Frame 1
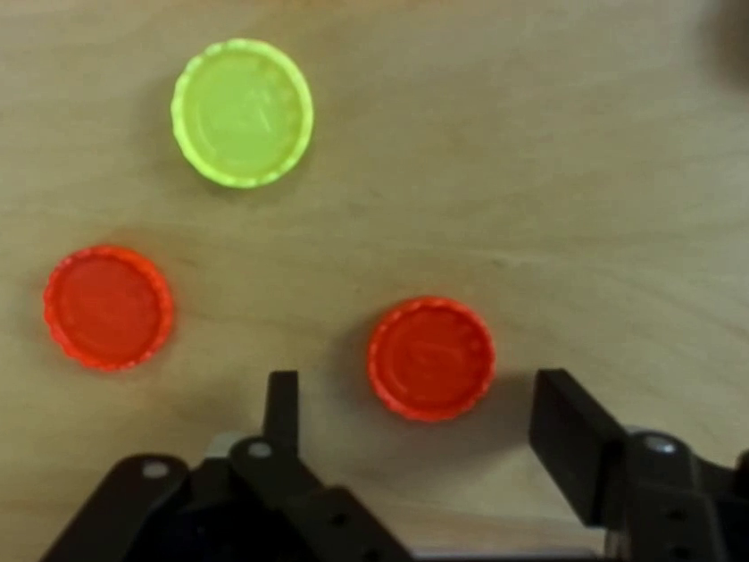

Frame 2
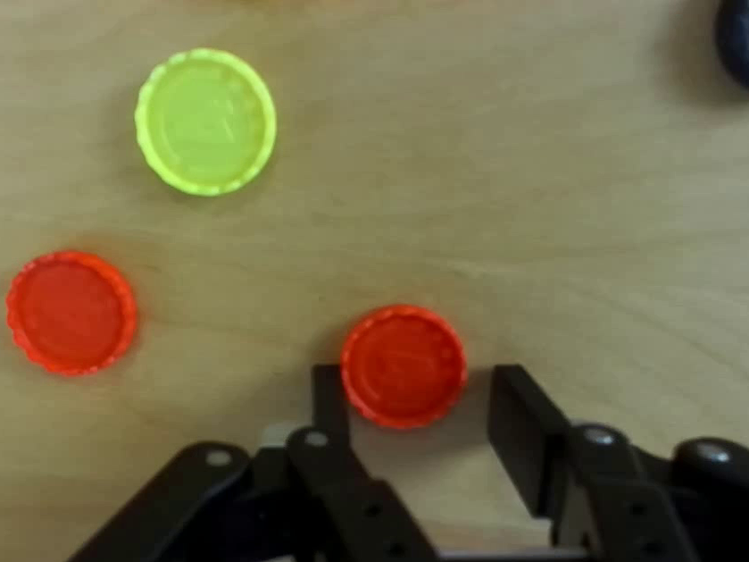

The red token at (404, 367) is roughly 32 millimeters across.
